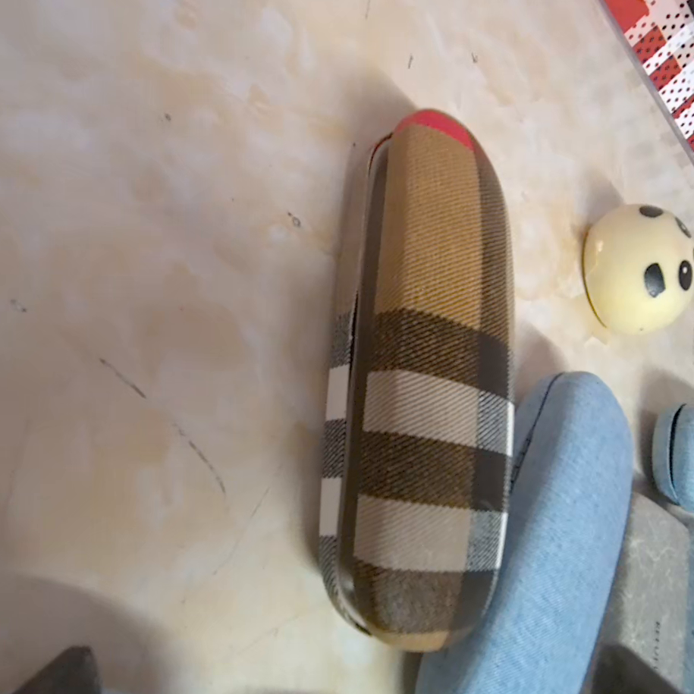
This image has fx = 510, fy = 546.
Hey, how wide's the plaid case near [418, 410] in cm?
Approx. 5.7cm.
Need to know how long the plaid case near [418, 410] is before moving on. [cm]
Approx. 15.1cm.
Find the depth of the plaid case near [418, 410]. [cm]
Approx. 14.0cm.
